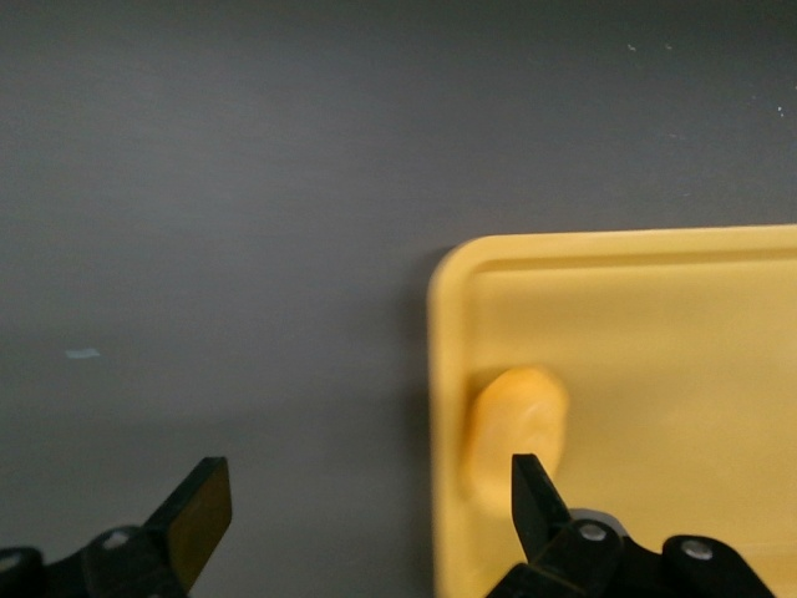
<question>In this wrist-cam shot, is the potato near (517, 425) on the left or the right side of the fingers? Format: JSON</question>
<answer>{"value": "right"}</answer>
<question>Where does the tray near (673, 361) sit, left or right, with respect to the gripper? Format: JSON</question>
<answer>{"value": "right"}</answer>
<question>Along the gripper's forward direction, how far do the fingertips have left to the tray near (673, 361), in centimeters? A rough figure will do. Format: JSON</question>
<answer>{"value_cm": 16}</answer>
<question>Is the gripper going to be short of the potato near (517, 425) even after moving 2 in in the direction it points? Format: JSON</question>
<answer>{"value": true}</answer>
